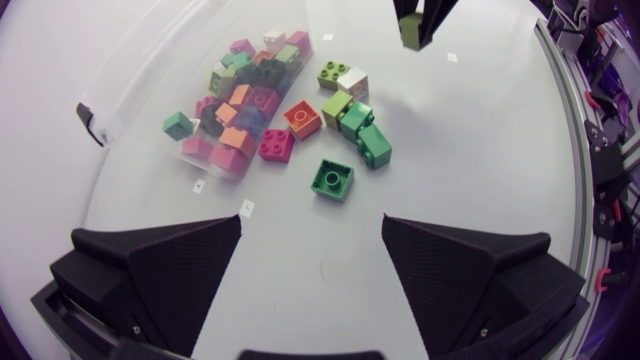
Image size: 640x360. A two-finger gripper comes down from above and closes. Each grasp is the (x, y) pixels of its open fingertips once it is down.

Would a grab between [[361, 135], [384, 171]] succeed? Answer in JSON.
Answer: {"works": false, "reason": "blocked"}

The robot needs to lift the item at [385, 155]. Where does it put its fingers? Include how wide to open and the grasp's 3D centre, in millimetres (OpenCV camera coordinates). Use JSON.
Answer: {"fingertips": [[353, 163], [391, 142]], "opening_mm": 47, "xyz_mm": [63, -11, 225]}

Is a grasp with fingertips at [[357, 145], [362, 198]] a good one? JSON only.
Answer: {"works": false, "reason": "slips"}

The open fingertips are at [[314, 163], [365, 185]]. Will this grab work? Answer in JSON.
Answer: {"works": true}

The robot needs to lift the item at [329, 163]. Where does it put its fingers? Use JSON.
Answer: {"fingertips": [[310, 175], [359, 193]]}

